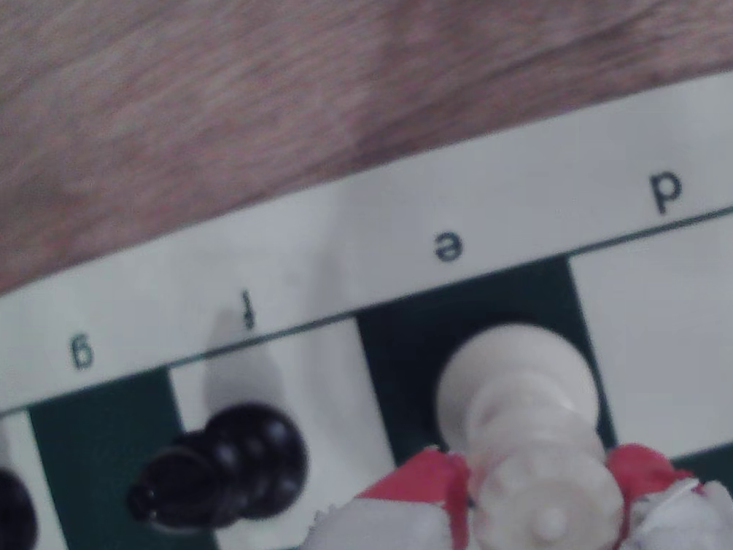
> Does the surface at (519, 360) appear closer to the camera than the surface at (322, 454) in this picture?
Yes
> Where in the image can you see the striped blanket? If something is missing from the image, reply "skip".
skip
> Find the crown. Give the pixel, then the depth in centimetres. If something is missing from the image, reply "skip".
(548, 523), 10.1 centimeters
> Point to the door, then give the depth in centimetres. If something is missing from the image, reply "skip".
skip
